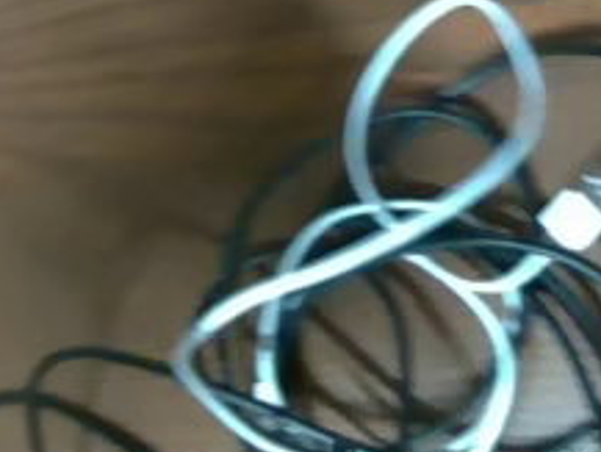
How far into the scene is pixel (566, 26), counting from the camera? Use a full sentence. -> Pixel (566, 26) lies at roughly 0.274 metres from the camera.
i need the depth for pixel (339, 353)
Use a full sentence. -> In camera coordinates, pixel (339, 353) has a depth of 0.323 metres.
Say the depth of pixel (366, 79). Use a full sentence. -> From the look of it, pixel (366, 79) is 0.310 metres from the camera.
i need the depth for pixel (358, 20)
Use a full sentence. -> Pixel (358, 20) appears at a camera distance of 0.316 metres.
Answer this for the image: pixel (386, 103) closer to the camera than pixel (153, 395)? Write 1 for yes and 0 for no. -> 1
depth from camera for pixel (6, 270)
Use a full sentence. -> Pixel (6, 270) has a depth from the camera of 0.417 metres.
